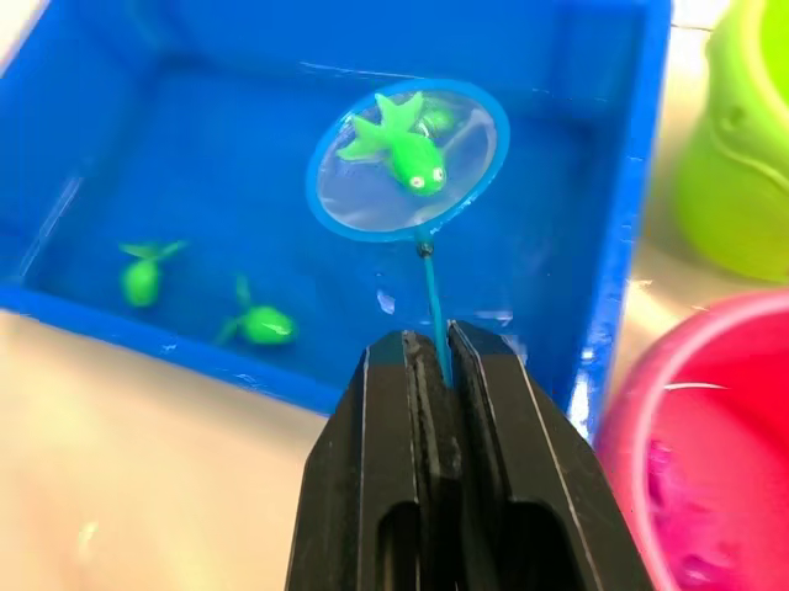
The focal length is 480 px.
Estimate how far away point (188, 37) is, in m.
0.273
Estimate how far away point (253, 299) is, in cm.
22.2
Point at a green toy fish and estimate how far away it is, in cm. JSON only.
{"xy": [414, 160], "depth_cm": 16.9}
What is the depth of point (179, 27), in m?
0.269
